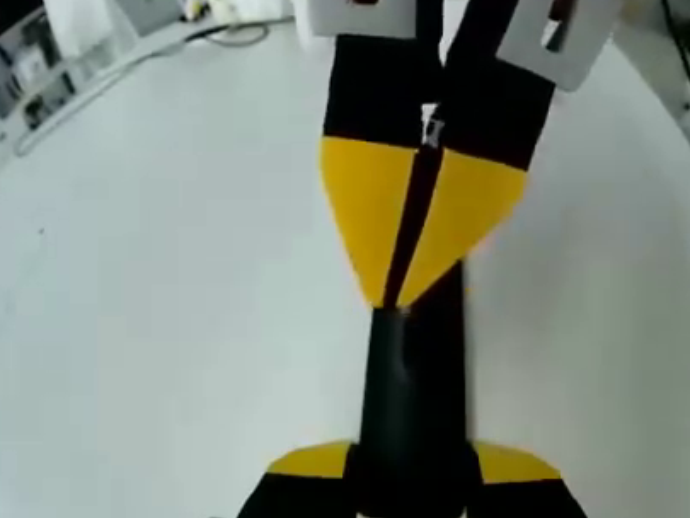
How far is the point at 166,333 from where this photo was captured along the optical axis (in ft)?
0.58

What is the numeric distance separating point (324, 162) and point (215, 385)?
0.12 m

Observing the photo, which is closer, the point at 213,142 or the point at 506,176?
the point at 506,176

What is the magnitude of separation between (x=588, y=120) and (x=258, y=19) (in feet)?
2.01

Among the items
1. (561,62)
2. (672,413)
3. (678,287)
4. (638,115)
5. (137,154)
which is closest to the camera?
(561,62)

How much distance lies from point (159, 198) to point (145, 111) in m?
0.23

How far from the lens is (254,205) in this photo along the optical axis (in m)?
0.22

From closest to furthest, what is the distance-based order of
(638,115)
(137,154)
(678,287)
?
(678,287), (638,115), (137,154)

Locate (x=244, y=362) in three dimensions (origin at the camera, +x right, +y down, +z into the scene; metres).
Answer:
(-0.048, 0.047, 0.160)

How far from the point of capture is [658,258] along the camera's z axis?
0.15 meters

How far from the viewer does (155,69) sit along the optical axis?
53.4 cm

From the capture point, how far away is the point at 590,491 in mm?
94

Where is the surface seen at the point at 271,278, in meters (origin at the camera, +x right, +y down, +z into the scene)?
(-0.038, 0.010, 0.186)

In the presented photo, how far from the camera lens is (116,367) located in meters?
0.17

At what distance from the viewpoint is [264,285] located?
0.605ft

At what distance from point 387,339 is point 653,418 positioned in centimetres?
12.4

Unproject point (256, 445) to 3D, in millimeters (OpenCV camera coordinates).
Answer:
(-40, 77, 135)

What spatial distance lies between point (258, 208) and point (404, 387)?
0.14 metres

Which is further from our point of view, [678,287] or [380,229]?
[678,287]

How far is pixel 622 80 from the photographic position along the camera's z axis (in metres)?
0.28

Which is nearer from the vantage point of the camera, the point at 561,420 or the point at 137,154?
the point at 561,420

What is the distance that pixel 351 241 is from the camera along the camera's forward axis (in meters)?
0.09

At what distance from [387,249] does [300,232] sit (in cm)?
12.1
